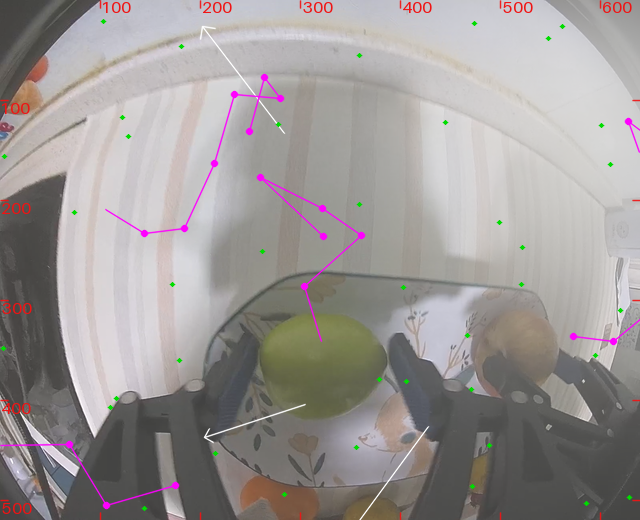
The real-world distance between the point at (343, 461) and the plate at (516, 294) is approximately 0.18m.
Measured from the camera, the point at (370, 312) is 0.14m away.
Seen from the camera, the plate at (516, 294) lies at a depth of 0.13m.
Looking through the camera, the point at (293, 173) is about 0.14m away.
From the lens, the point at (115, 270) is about 0.13m away.
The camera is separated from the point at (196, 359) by 0.14m.
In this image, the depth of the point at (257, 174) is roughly 0.14m.
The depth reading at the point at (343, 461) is 0.14m.
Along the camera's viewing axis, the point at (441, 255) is 0.16m out.
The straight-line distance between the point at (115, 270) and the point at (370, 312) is 0.18m.
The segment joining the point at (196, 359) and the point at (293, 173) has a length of 0.14m.
